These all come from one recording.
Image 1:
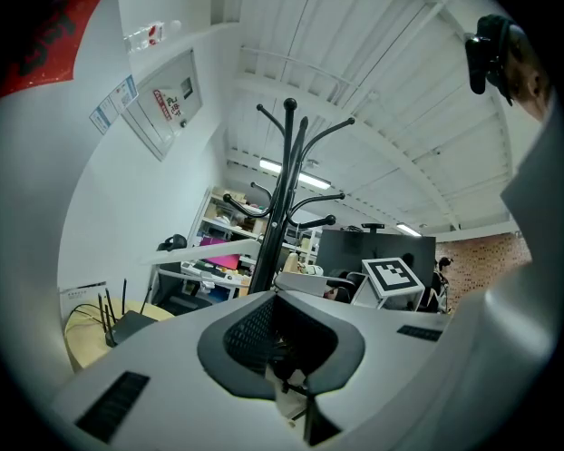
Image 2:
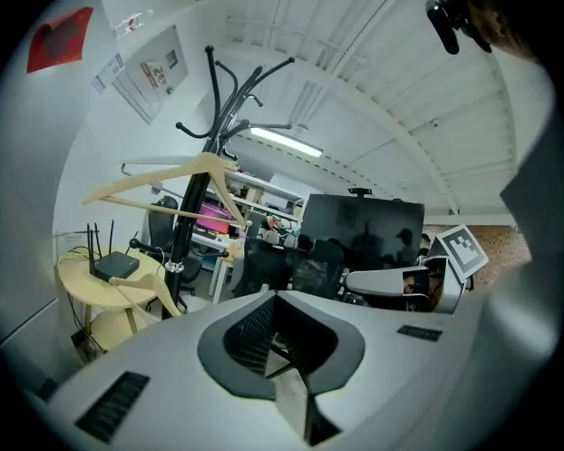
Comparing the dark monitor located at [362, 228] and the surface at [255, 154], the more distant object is the surface at [255, 154].
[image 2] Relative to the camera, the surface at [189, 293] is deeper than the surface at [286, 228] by 0.44 m.
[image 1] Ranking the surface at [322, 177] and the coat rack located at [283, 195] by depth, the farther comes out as the surface at [322, 177].
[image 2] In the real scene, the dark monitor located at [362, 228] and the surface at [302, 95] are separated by 1.82 m, point to point.
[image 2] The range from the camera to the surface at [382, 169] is 2.34 m.
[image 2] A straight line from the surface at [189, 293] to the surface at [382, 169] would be 3.94 m long.
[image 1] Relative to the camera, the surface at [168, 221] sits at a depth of 1.00 m.
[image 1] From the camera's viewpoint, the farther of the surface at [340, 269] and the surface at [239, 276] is the surface at [239, 276].
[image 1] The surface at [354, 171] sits 2.15 m from the camera.
